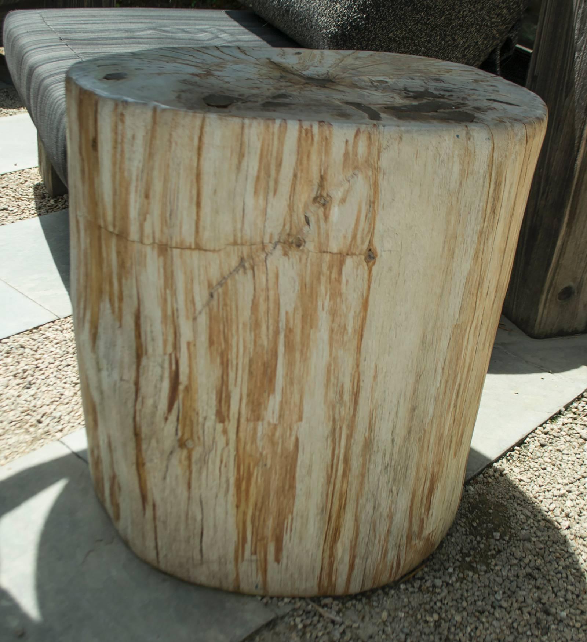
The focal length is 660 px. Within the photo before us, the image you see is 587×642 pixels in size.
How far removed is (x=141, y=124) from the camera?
93cm

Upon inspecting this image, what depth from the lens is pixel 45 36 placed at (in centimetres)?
276

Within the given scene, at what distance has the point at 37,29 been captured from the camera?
113 inches

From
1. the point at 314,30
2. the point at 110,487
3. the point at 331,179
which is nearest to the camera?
the point at 331,179

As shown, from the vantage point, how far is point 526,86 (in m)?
2.29

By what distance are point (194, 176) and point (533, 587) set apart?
111 centimetres

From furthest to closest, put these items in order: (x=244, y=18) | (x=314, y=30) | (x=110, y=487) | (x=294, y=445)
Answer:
(x=244, y=18) → (x=314, y=30) → (x=110, y=487) → (x=294, y=445)

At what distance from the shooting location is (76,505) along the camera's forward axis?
1.48 metres

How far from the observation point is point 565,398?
2.04 meters

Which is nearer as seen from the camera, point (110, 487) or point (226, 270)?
point (226, 270)

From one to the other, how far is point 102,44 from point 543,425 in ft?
7.30

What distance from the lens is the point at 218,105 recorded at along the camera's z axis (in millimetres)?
975

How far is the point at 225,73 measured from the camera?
1197 mm

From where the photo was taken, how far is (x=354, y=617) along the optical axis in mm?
1286

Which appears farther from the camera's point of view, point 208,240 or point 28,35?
point 28,35

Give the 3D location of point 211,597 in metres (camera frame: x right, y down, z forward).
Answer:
(-0.16, 0.54, 1.29)

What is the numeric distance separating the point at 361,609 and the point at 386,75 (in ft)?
3.42

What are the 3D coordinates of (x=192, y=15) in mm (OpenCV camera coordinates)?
(-510, -1537, 3342)

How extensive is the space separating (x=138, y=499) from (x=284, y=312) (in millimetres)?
511

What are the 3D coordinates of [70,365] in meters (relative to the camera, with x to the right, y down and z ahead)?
(-0.68, 0.14, 2.04)

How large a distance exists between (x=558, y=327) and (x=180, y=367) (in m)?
1.74

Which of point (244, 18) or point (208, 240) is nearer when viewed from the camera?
point (208, 240)

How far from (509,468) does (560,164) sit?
3.36 ft
